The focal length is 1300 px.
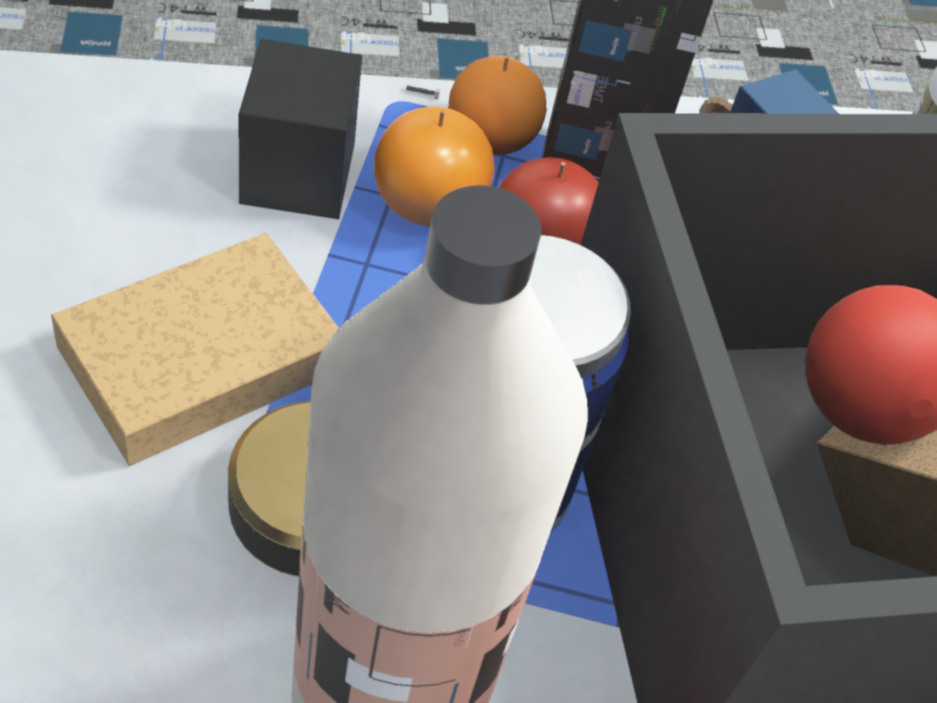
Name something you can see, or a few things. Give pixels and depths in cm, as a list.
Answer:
- bottle (434, 468): 37.8 cm

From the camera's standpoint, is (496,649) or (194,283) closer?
(496,649)

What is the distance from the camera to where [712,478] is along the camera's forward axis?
0.504 meters

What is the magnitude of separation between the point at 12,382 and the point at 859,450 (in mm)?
427

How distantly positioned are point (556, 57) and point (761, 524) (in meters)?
1.559

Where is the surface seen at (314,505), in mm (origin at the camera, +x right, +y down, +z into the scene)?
(-51, 51, 429)

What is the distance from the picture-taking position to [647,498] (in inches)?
22.89

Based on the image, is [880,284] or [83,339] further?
[880,284]

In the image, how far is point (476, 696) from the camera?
0.514 metres

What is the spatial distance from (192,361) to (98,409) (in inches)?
2.11

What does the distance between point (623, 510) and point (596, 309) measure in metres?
0.116

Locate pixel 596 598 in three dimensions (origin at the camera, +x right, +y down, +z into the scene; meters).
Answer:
(0.063, 0.121, 0.637)

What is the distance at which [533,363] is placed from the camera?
376 mm

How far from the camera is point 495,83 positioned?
0.782 metres

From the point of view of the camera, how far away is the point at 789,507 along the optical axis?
0.682 metres

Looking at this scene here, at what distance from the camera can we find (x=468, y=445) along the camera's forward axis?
1.232 feet

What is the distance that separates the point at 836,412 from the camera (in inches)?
23.32
